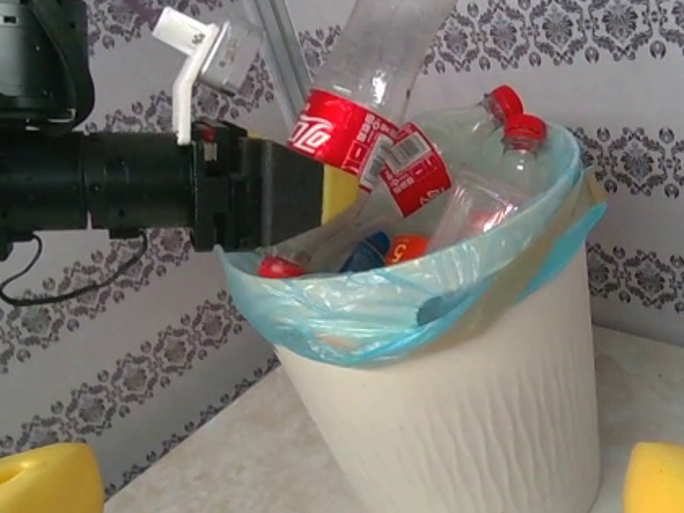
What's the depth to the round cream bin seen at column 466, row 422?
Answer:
42.7cm
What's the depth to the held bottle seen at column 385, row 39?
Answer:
39.7cm
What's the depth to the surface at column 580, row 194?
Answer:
40.2cm
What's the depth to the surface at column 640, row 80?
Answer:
55.0cm
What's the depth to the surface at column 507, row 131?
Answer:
49.2cm
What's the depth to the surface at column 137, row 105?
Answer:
75.0cm
